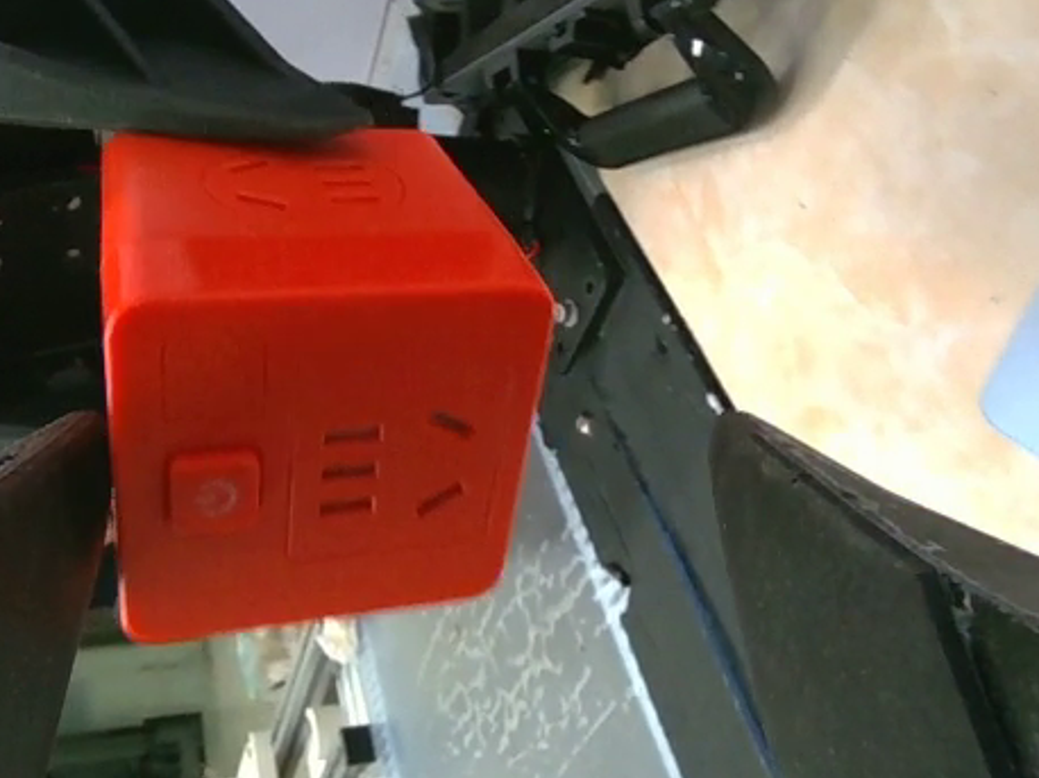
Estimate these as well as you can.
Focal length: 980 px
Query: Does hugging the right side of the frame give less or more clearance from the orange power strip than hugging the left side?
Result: more
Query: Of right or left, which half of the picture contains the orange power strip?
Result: left
